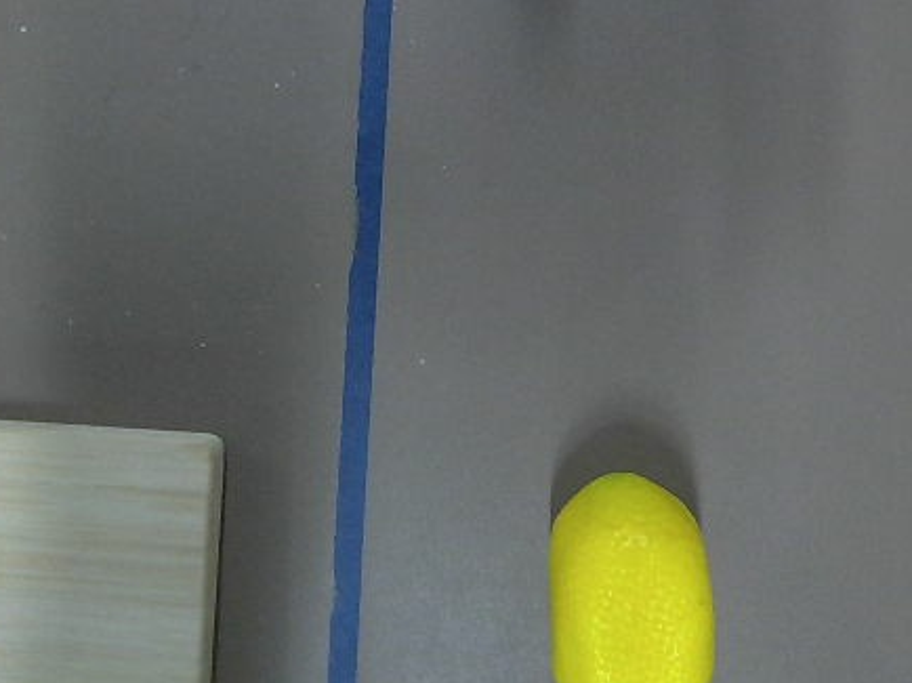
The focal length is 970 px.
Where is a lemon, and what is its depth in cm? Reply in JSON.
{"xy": [633, 608], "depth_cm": 30.3}
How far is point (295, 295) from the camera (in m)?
0.345
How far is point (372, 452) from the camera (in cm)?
34.5
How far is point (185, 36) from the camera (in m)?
0.346
